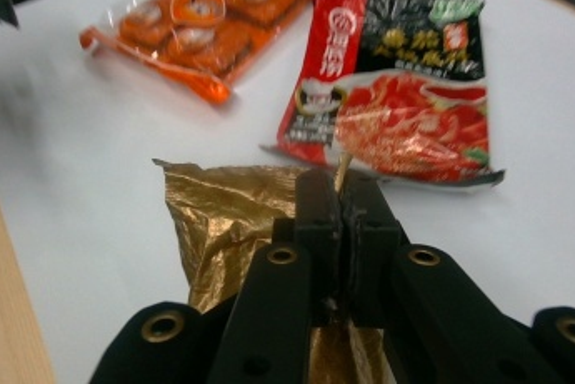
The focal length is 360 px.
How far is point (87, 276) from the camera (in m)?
0.235
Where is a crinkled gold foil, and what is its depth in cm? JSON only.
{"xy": [227, 201], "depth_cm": 12.6}
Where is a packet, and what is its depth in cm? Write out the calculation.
Pixel: (385, 106)
Edges: (298, 81), (486, 93)
Size in the image = √((486 − 298)² + (93 − 81)²) = 188 px
Physical size ≈ 13.6 cm
Distance from the camera = focal length × physical size ÷ size in the image = 360 × 13.6 ÷ 188 = 26.0 cm
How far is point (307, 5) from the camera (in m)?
0.357
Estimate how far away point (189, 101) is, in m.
0.309
